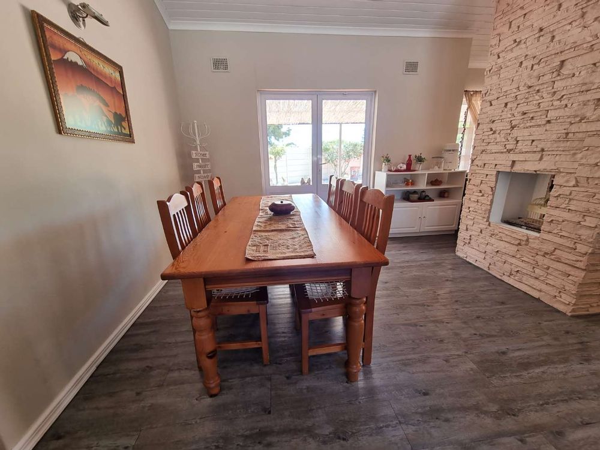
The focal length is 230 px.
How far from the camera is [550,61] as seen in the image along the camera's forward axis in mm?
1852

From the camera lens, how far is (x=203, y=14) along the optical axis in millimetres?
2738

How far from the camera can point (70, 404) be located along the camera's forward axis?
3.93 ft

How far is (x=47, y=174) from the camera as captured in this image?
46.7 inches

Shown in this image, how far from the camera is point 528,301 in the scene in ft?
6.52

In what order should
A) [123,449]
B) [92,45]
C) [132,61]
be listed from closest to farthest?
[123,449] → [92,45] → [132,61]

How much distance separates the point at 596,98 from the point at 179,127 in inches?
158

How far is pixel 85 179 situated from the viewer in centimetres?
144

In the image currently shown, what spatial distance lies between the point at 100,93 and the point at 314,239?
1.77 meters

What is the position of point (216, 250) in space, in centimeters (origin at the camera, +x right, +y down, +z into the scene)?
(-42, 13, 116)

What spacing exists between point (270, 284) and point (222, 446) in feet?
2.40

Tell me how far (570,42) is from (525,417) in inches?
101

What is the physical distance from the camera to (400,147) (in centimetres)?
362

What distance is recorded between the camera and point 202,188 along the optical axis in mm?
1978

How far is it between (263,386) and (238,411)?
165 mm

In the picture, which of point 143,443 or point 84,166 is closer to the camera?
point 143,443

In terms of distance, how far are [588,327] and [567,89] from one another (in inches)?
70.4

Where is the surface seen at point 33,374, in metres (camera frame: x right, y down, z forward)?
(-1.22, 0.68, 1.05)

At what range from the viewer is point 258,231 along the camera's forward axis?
55.6 inches

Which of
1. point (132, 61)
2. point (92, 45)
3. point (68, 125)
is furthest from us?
point (132, 61)

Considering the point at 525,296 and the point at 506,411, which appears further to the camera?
the point at 525,296

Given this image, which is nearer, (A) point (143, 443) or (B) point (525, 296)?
(A) point (143, 443)

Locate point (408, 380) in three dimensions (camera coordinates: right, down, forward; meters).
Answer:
(0.61, 0.88, 1.30)
